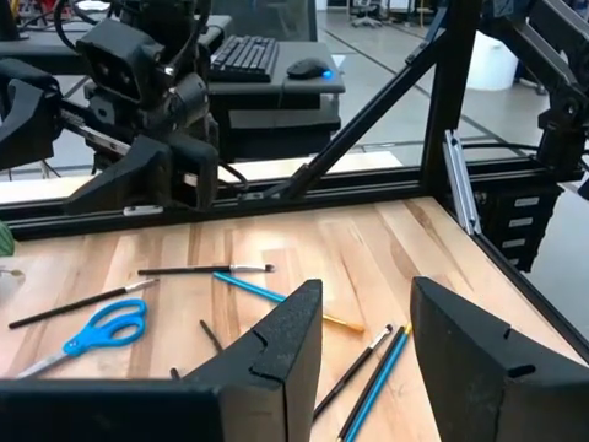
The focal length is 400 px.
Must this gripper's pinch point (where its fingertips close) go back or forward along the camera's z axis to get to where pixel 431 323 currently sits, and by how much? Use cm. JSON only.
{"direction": "back", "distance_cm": 2.4}

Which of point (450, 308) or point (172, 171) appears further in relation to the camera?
point (172, 171)

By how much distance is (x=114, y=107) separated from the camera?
1.075 ft

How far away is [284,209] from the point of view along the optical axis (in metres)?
0.572

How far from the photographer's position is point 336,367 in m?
0.350

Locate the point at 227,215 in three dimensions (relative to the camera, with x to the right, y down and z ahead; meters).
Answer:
(-0.091, -0.008, 0.563)

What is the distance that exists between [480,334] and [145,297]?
1.372ft

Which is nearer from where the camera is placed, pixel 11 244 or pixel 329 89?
pixel 11 244

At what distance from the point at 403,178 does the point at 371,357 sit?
345 millimetres

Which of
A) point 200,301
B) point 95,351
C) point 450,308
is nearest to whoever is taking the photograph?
point 450,308

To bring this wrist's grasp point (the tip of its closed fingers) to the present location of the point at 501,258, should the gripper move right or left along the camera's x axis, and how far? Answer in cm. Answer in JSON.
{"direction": "right", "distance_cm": 23.5}

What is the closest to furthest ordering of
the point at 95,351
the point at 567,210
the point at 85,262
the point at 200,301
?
the point at 95,351 → the point at 200,301 → the point at 85,262 → the point at 567,210

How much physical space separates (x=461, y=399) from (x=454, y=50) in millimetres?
519

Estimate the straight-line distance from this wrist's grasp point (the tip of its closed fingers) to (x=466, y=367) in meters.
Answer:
0.042

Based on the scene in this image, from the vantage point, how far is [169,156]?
308 millimetres

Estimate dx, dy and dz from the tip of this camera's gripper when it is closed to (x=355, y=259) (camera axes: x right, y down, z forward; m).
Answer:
(0.054, 0.027, 0.370)

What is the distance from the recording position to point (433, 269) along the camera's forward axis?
45.7 cm

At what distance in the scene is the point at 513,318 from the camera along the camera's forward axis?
387 mm

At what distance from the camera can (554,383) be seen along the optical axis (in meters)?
0.048

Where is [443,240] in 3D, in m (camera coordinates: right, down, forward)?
(0.196, 0.025, 0.506)

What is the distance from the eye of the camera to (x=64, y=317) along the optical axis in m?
0.416

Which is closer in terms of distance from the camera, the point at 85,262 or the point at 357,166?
the point at 85,262

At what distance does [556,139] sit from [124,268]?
667 millimetres

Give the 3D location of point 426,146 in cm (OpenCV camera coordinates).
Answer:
(19.5, -10.9, 57.1)

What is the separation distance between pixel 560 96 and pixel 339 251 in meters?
0.435

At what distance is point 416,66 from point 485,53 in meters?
3.840

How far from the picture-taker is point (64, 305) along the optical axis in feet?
1.417
